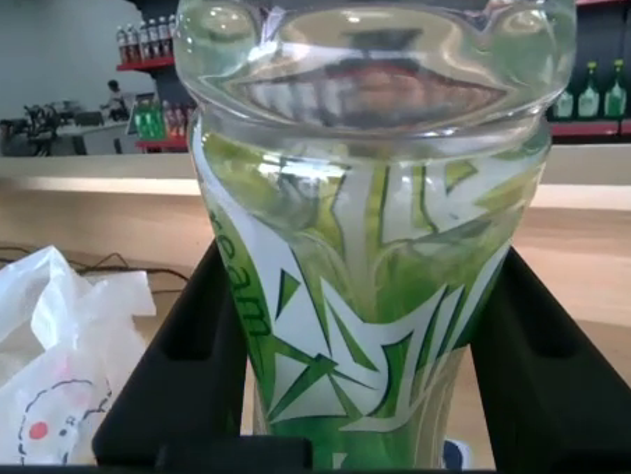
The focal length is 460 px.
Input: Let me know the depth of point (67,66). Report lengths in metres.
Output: 4.270 metres
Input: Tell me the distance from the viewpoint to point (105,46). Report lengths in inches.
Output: 166.4 inches
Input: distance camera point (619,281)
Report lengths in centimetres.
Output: 43.0 centimetres
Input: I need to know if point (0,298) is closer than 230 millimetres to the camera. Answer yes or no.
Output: No
